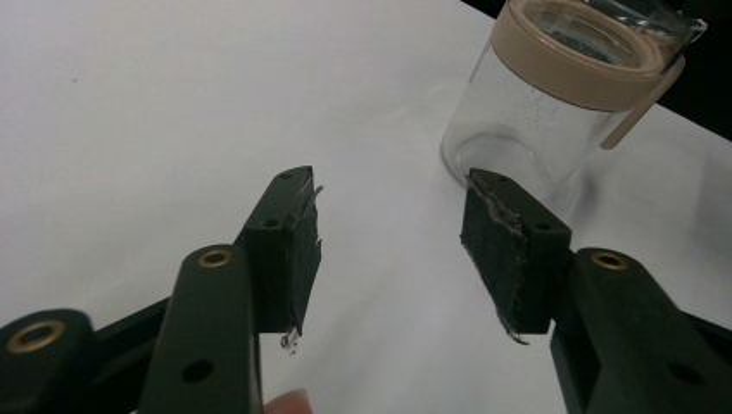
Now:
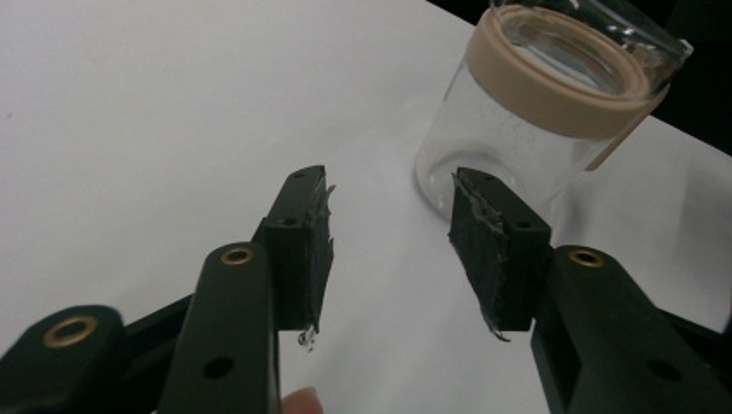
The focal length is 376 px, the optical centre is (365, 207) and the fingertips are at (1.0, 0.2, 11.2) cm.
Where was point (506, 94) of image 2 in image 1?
[529, 69]
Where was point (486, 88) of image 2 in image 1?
[510, 66]
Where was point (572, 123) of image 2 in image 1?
[591, 95]
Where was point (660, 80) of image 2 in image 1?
[673, 55]
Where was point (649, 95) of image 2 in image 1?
[664, 69]
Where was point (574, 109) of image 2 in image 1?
[593, 80]
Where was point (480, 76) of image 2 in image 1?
[505, 55]
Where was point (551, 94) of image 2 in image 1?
[572, 67]
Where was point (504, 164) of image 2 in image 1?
[525, 142]
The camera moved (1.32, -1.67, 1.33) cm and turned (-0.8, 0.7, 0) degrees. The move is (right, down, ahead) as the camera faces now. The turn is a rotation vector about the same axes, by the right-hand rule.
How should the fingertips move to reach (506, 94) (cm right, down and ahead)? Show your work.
In image 1: (529, 69)
Lens distortion: small
Corrected for the turn = (529, 69) rotated by (0.8, -0.7, 0) degrees = (524, 64)
Parallax in y = 64 - 94 = -30 px
Pixels from centre = 64 - 207 = -143 px
Depth = (focal length * move down - pixels from centre * move ahead) / parallax = (376 * (-1.67) - (-143) * 1.33) / (-30) = (-627.92 - (-190.19)) / (-30) = -437.73 / (-30) = 14.6 cm
Right of the camera = (x - centre x) * depth / focal length = (506 - 365) * 14.6 / 376 = 5.5 cm
Down from the camera = (y - centre y) * depth / focal length = (94 - 207) * 14.6 / 376 = -4.4 cm
From the fingertips = (right, down, depth) - fingertips = (5.5, -4.4, 14.6) - (1.0, 0.2, 11.2) = (4.5, -4.6, 3.4) cm
Between the fingers? no
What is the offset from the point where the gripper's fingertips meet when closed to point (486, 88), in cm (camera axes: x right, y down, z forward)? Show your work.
In image 1: (510, 66)
Lens distortion: small
Corrected for the turn = (510, 66) rotated by (0.8, -0.7, 0) degrees = (506, 61)
Parallax in y = 61 - 88 = -27 px
Pixels from centre = 61 - 207 = -146 px
Depth = (focal length * move down - pixels from centre * move ahead) / parallax = (376 * (-1.67) - (-146) * 1.33) / (-27) = (-627.92 - (-194.18)) / (-27) = -433.74 / (-27) = 16.1 cm
Right of the camera = (x - centre x) * depth / focal length = (486 - 365) * 16.1 / 376 = 5.2 cm
Down from the camera = (y - centre y) * depth / focal length = (88 - 207) * 16.1 / 376 = -5.1 cm
From the fingertips = (right, down, depth) - fingertips = (5.2, -5.1, 16.1) - (1.0, 0.2, 11.2) = (4.2, -5.3, 4.9) cm
Between the fingers? no
